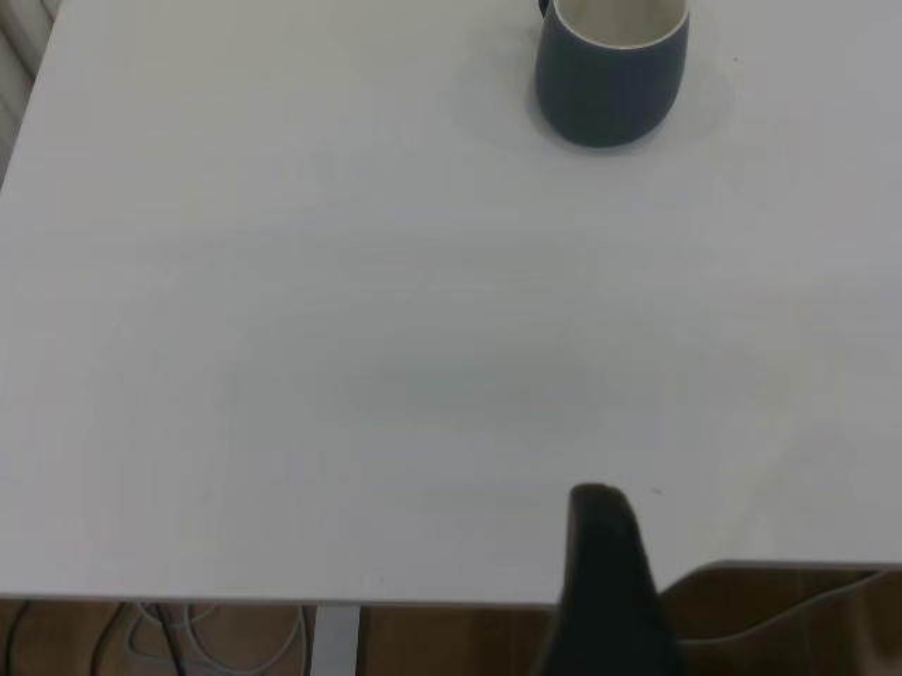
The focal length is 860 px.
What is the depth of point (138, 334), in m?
0.494
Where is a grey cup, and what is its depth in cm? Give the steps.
Pixel: (612, 69)
Edges: (534, 73), (682, 73)
Size in pixels = 682 − 534 = 148 px
True size ≈ 8.8 cm
Distance from the camera = focal length × true size / size in pixels = 860 × 8.8 / 148 = 51.1 cm
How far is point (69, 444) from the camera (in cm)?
46.7
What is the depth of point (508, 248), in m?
0.510
